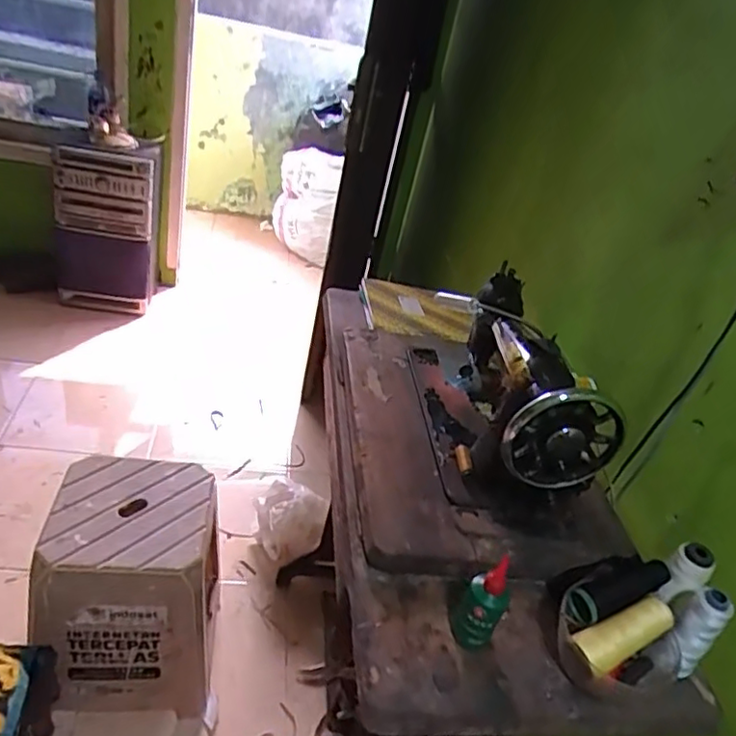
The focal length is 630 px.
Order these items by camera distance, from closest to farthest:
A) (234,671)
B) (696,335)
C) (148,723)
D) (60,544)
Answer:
(696,335), (60,544), (148,723), (234,671)

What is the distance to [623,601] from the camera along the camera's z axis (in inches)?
26.56

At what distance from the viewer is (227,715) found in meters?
1.302

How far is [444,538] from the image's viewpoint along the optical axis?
0.750 metres

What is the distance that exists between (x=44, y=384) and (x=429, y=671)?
70.58 inches

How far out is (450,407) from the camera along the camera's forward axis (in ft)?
3.300

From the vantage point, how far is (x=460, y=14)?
2325 mm

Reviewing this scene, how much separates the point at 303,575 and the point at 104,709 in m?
0.502

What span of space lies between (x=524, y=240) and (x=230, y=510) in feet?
3.470

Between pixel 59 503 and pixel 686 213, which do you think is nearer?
pixel 686 213

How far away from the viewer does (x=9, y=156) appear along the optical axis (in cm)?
243.8

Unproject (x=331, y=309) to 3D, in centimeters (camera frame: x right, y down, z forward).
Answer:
(-7.1, -11.5, 123.9)

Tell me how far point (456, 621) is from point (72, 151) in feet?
7.132

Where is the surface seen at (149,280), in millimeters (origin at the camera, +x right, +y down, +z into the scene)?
(-873, -349, 2509)

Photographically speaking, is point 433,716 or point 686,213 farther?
point 686,213

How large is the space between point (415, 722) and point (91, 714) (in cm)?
94.0

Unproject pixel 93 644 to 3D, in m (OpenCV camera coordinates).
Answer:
(-0.489, 0.493, 1.120)

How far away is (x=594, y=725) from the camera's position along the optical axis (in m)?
0.626

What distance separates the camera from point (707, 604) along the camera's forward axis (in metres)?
0.649

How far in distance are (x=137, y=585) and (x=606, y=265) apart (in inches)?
40.06

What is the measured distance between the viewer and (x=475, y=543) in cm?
76.5

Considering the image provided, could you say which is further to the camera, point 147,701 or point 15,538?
point 15,538

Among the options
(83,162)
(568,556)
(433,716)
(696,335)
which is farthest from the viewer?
(83,162)
